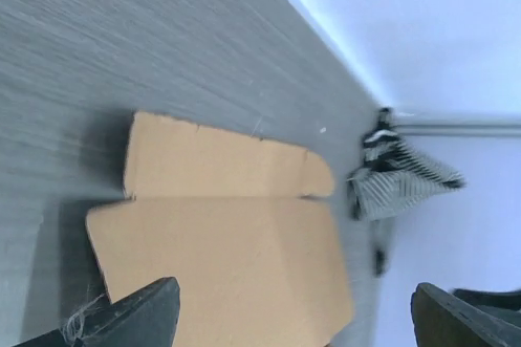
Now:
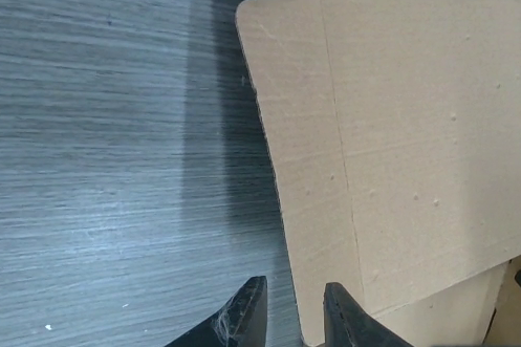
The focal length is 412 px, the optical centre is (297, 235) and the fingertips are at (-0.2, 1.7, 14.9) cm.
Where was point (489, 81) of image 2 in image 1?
[252, 251]
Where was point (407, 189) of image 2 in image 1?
[210, 333]
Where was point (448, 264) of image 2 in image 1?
out of view
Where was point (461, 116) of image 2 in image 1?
[239, 276]
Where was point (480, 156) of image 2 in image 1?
[255, 302]
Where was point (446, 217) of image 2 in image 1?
out of view
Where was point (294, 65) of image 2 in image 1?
[125, 252]
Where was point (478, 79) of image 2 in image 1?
[245, 250]
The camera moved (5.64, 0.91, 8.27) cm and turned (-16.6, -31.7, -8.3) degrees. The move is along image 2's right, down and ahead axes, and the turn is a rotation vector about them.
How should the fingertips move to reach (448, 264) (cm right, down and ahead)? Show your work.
Same point in image 1: out of view, so can't triangulate
Depth ≈ 26.7 cm
Right of the camera = (x − centre x) × depth ÷ focal length = (448 − 297) × 26.7 ÷ 412 = 9.8 cm
Down from the camera = (y − centre y) × depth ÷ focal length = (264 − 235) × 26.7 ÷ 412 = 1.9 cm
From the fingertips = (right, down, depth) − fingertips = (9.8, 1.9, 26.7) − (-0.2, 1.7, 14.9) = (10.0, 0.2, 11.8) cm
Would closing now pinch that exact spot? no
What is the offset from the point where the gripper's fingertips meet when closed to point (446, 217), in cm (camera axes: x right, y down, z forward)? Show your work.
Same point in image 1: out of view, so can't triangulate
Depth ≈ 26.0 cm
Right of the camera = (x − centre x) × depth ÷ focal length = (446 − 297) × 26.0 ÷ 412 = 9.4 cm
Down from the camera = (y − centre y) × depth ÷ focal length = (217 − 235) × 26.0 ÷ 412 = -1.1 cm
From the fingertips = (right, down, depth) − fingertips = (9.4, -1.1, 26.0) − (-0.2, 1.7, 14.9) = (9.6, -2.8, 11.1) cm
Would closing now pinch that exact spot? no
